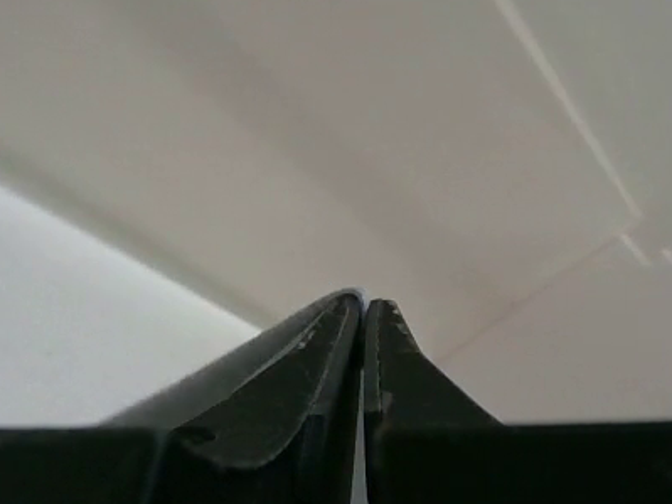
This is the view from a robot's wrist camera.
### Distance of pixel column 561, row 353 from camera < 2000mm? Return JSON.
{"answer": true}

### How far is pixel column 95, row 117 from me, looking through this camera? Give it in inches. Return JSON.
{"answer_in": 29.0}

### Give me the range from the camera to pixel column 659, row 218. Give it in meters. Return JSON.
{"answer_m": 1.068}

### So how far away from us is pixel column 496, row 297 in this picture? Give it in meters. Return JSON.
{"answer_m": 1.115}

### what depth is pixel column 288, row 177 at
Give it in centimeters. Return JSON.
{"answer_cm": 84.9}

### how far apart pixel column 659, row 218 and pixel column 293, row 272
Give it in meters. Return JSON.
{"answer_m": 0.620}

